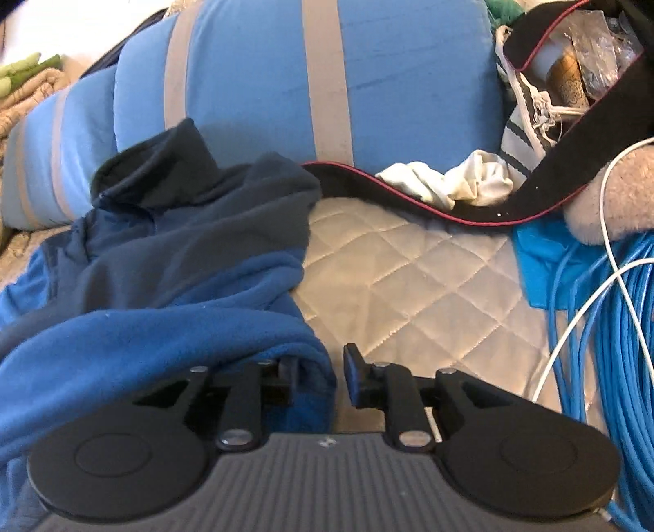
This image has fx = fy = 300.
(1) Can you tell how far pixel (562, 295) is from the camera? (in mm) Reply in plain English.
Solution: Pixel (562, 295) appears at a camera distance of 174 mm.
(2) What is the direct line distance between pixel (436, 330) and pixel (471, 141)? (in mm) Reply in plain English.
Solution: The distance from pixel (436, 330) to pixel (471, 141) is 211 mm.
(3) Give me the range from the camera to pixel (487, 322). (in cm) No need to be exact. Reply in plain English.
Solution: The z-distance from the camera to pixel (487, 322) is 18 cm.
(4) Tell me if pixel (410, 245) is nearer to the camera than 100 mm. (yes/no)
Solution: No.
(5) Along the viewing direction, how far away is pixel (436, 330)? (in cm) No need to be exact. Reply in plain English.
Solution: The estimated depth of pixel (436, 330) from the camera is 19 cm.
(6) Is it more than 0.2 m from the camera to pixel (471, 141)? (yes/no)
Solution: Yes.
